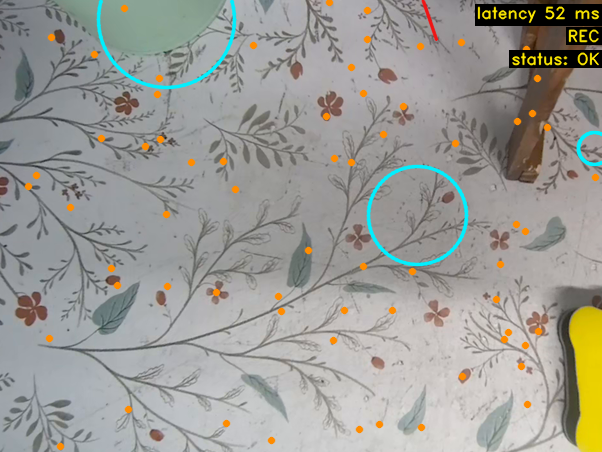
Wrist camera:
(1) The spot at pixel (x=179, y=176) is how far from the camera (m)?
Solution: Approximately 0.296m
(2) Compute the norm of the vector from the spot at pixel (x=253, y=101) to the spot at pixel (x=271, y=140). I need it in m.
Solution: Approximately 0.027m
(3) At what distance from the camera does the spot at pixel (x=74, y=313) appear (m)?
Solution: Approximately 0.296m
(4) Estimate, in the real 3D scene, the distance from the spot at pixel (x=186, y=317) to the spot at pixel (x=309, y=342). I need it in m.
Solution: Approximately 0.073m
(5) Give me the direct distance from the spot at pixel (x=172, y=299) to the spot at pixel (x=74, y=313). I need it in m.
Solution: Approximately 0.057m
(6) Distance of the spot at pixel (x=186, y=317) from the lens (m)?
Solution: Approximately 0.276m
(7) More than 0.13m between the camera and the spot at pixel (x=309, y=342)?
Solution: Yes
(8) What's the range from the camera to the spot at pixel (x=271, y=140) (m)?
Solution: Approximately 0.284m
